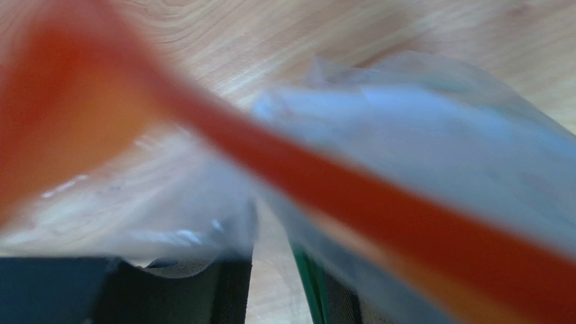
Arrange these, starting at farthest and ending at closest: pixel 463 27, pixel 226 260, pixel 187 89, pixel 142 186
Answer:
pixel 142 186 → pixel 187 89 → pixel 463 27 → pixel 226 260

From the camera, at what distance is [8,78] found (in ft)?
0.675

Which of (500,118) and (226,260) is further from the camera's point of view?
(500,118)

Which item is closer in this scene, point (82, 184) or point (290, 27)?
point (290, 27)

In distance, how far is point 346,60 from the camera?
185 millimetres

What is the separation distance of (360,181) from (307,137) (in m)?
0.046

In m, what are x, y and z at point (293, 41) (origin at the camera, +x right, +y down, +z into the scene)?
(0.003, -0.070, 0.184)

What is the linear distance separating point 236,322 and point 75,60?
197mm

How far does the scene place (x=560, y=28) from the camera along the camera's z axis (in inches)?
6.69

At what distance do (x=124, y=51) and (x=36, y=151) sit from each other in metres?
0.106

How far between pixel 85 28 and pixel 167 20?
5.2 centimetres

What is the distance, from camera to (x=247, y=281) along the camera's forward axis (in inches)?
3.93

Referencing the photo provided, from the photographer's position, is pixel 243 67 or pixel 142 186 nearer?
pixel 243 67

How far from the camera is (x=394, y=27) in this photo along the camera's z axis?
6.94 inches

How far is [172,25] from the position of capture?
185 millimetres

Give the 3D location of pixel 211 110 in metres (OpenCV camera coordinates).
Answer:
(-0.049, -0.033, 0.203)

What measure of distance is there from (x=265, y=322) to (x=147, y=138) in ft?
0.604

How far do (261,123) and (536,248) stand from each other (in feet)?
0.666

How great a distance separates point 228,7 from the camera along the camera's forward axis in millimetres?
179

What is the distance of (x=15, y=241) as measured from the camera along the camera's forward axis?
261 mm

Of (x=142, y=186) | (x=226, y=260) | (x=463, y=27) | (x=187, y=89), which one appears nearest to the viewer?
(x=226, y=260)

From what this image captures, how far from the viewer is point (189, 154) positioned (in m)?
0.217

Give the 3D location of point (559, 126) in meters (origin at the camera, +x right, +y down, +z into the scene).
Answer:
(0.166, -0.021, 0.190)
